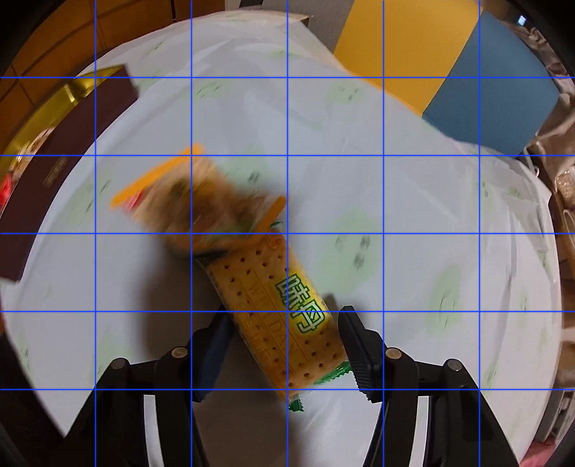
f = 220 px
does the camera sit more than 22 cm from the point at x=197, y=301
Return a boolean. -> false
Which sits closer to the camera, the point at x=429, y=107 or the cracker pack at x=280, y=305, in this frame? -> That's the cracker pack at x=280, y=305.
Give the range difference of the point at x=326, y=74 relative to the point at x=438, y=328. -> 8.0 cm behind.
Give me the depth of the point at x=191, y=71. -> I'd say 19.5 cm.
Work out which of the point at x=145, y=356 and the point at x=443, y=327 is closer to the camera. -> the point at x=145, y=356
